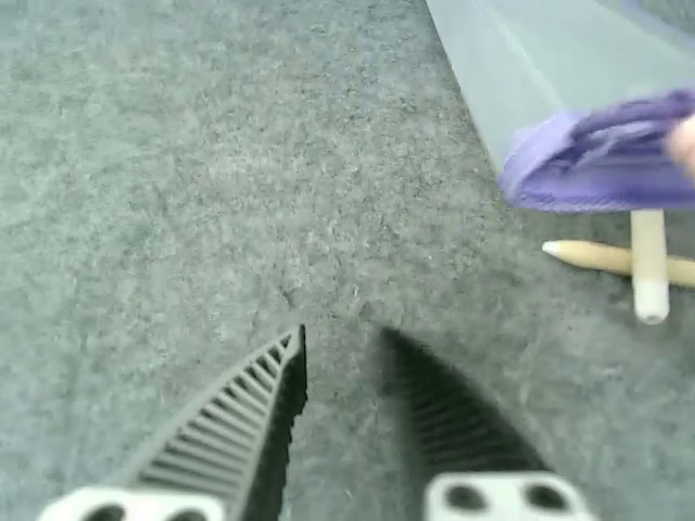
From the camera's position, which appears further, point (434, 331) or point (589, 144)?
point (434, 331)

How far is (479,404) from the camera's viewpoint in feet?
0.322

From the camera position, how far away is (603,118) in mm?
116

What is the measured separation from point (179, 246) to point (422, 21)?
0.627 ft

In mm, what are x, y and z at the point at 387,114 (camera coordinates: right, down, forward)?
(22, -76, 255)

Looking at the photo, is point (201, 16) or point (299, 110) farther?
point (201, 16)

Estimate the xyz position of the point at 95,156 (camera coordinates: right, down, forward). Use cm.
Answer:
(-12.1, -5.0, 23.8)

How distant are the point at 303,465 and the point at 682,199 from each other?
149mm

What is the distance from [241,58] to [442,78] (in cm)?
11.0

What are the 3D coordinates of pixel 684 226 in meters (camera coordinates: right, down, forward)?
(0.158, -0.016, 0.230)

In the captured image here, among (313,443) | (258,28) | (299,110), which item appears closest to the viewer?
(313,443)

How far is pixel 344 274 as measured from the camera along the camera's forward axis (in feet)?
0.703

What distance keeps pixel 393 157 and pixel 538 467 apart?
0.183 meters

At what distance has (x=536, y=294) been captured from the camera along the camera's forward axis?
0.697ft

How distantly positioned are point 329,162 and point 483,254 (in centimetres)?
8.6

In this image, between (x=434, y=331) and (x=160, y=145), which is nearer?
(x=434, y=331)

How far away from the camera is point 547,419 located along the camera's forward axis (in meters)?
0.190

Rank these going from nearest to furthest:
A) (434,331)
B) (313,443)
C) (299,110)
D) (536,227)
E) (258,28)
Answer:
(313,443), (434,331), (536,227), (299,110), (258,28)

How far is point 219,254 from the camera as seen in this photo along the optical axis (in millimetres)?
217

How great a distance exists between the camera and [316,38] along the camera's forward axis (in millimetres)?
278

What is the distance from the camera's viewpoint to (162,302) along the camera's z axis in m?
0.206

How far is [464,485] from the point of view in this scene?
0.078 metres

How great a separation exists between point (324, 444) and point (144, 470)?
112 mm
